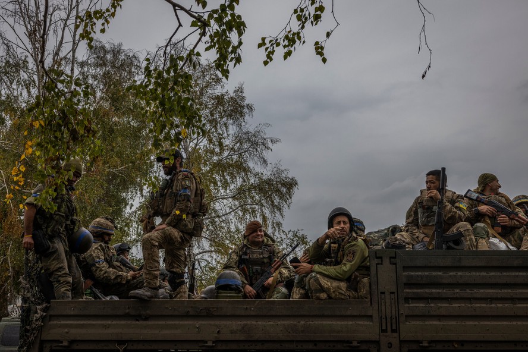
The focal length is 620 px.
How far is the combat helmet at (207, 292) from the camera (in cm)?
634.0
